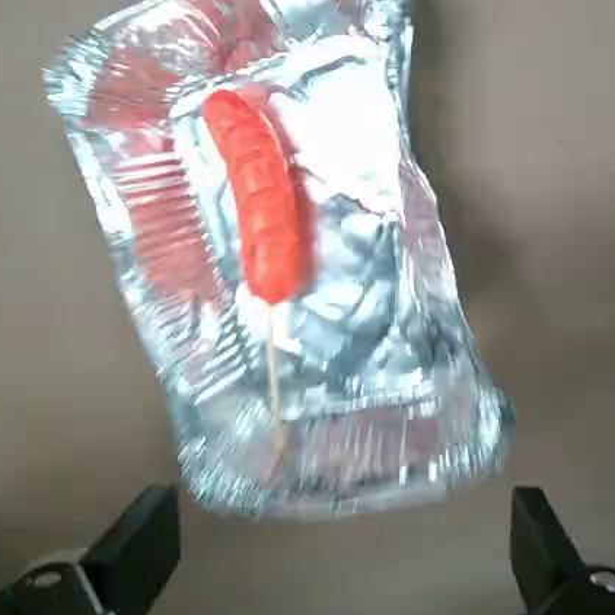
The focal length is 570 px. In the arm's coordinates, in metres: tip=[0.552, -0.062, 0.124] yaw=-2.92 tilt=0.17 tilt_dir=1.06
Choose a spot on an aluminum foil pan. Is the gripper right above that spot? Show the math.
Aluminum foil pan: pixel (349, 392)
Spot straight below the gripper: (395, 352)
Offset right in the picture ≈ -0.024 m
Offset up in the picture ≈ -0.023 m
Picture right, in the arm's axes = (cos(yaw), sin(yaw)) = (cos(-2.92), sin(-2.92)) = (-0.976, -0.220)
Picture up, in the arm's axes = (-sin(yaw), cos(yaw)) = (0.220, -0.976)
Move = offset right × picture right + offset up × picture up = -0.024 × (-0.976, -0.220) + (-0.023) × (0.220, -0.976) = (0.018, 0.028) m
New position = tip + move = (0.552, -0.062) + (0.018, 0.028) = (0.570, -0.034) m
Length of the move = √(0.018² + 0.028²) = 0.033 m
Lined up (within 0.02 m)? 0.033 ≥ 0.02, so no
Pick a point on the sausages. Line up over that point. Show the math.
Sausages: pixel (261, 213)
Spot straight below the gripper: (395, 352)
Offset right in the picture ≈ -0.062 m
Offset up in the picture ≈ 0.066 m
Picture right, in the arm's axes = (cos(yaw), sin(yaw)) = (cos(-2.92), sin(-2.92)) = (-0.976, -0.220)
Picture up, in the arm's axes = (-sin(yaw), cos(yaw)) = (0.220, -0.976)
Move = offset right × picture right + offset up × picture up = -0.062 × (-0.976, -0.220) + 0.066 × (0.220, -0.976) = (0.075, -0.051) m
New position = tip + move = (0.552, -0.062) + (0.075, -0.051) = (0.627, -0.113) m
Length of the move = √(0.075² + (-0.051)²) = 0.091 m
Lined up to begin with (within 0.02 m)? 0.091 ≥ 0.02, so no
